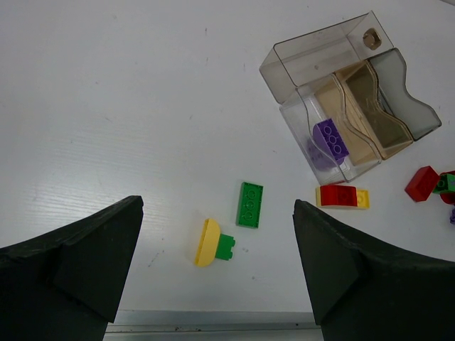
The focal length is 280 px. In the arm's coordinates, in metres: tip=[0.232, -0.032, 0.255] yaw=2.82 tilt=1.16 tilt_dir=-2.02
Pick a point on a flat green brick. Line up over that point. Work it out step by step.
Flat green brick: at (249, 204)
Where the gripper would land: (171, 229)
Error right in the image ≈ 0.111 m
Error up in the image ≈ 0.039 m
Image right, in the arm's axes = (cos(yaw), sin(yaw)) = (cos(2.82), sin(2.82)) = (-0.949, 0.316)
Image up, in the arm's axes = (-sin(yaw), cos(yaw)) = (-0.316, -0.949)
Move = error right × image right + error up × image up = 0.111 × (-0.949, 0.316) + 0.039 × (-0.316, -0.949) = (-0.118, -0.002) m
New position = tip + move = (0.232, -0.032) + (-0.118, -0.002) = (0.114, -0.034) m
Length of the move = √((-0.118)² + (-0.002)²) = 0.118 m
Already lined up (within 0.02 m)? 0.118 ≥ 0.02, so no
